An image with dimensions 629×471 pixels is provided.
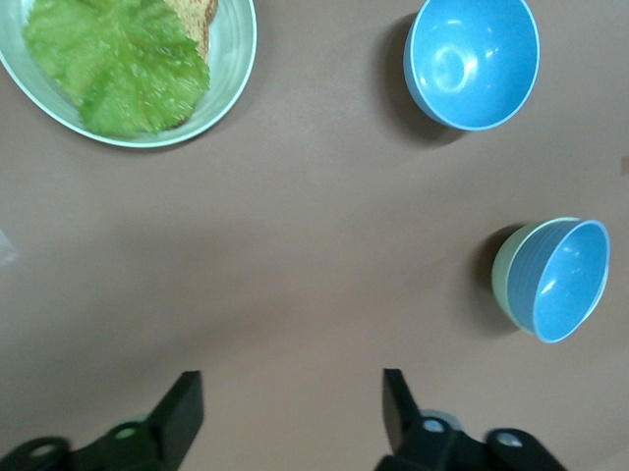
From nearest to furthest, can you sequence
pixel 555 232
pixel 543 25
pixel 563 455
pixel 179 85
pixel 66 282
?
pixel 179 85 < pixel 66 282 < pixel 555 232 < pixel 543 25 < pixel 563 455

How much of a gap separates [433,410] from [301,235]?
10.97 inches

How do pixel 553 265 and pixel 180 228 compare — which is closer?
pixel 180 228

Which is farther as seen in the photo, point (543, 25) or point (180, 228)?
point (543, 25)

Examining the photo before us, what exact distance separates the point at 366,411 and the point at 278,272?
20.1cm

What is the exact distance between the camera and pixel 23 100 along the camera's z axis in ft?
1.040

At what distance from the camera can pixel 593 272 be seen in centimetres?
42.6

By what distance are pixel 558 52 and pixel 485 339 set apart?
1.128 ft

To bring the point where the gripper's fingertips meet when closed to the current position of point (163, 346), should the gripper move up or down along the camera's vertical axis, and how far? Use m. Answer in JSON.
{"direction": "down", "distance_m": 0.045}

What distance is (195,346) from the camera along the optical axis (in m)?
0.385

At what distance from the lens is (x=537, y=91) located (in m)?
0.428

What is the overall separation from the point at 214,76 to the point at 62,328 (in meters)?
0.274

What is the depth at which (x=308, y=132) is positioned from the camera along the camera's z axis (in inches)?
14.83

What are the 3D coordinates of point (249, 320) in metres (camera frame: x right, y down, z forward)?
(-0.071, 0.084, 0.394)

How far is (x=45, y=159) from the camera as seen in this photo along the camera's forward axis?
328mm

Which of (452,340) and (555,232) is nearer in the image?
(555,232)

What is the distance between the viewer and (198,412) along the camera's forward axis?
15.1 centimetres

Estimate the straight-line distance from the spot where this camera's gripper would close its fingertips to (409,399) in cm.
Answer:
5.6

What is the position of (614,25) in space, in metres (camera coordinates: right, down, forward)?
(0.342, -0.248, 0.438)

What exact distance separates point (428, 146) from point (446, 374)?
0.896ft

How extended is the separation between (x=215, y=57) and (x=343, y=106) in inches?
5.03

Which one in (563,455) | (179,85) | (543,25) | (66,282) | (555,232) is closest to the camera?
(179,85)

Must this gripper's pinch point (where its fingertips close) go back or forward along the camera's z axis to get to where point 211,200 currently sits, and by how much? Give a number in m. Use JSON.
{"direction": "forward", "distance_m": 0.202}

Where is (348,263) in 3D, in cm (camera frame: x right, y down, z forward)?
(3.3, 2.5, 40.9)

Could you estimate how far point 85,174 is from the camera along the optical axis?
1.106 ft

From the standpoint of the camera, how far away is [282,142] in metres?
0.372

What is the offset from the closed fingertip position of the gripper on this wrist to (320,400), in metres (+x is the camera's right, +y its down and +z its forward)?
(0.014, 0.120, 0.264)
